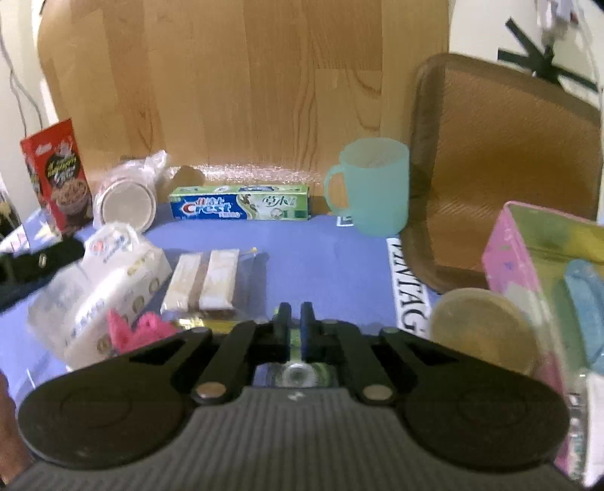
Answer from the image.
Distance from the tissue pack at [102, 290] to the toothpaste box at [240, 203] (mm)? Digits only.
212
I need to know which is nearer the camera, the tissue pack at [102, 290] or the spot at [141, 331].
spot at [141, 331]
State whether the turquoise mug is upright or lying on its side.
upright
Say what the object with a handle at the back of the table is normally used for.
holding drinks
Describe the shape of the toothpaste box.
long and rectangular
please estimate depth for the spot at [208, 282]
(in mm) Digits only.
233
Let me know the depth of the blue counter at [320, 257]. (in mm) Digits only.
303
